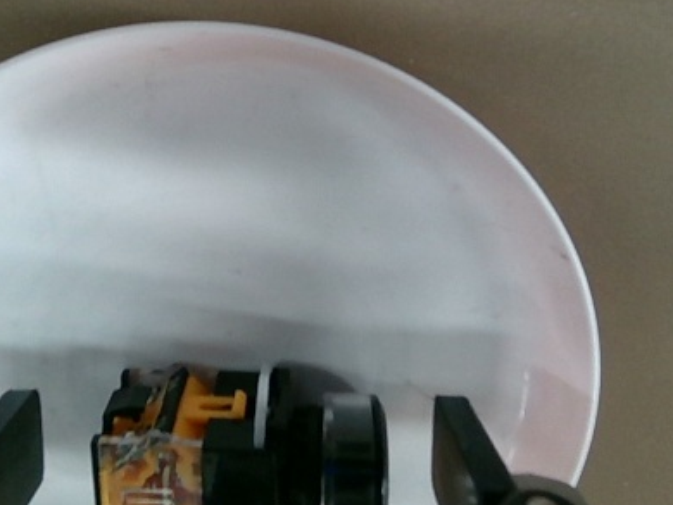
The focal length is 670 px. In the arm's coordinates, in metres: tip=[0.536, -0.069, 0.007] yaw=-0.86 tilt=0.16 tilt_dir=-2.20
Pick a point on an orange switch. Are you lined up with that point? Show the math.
Orange switch: at (240, 455)
Spot straight below the gripper: (242, 411)
Error right in the picture ≈ 0.000 m
Error up in the picture ≈ 0.003 m
Picture right, in the arm's axes = (cos(yaw), sin(yaw)) = (cos(-0.86), sin(-0.86)) = (0.652, -0.758)
Picture up, in the arm's axes = (-sin(yaw), cos(yaw)) = (0.758, 0.652)
Move = error right × picture right + error up × picture up = 0.000 × (0.652, -0.758) + 0.003 × (0.758, 0.652) = (0.002, 0.002) m
New position = tip + move = (0.536, -0.069) + (0.002, 0.002) = (0.538, -0.067) m
Length of the move = √(0.002² + 0.002²) = 0.003 m
Lined up (within 0.02 m)? 0.003 < 0.02, so yes
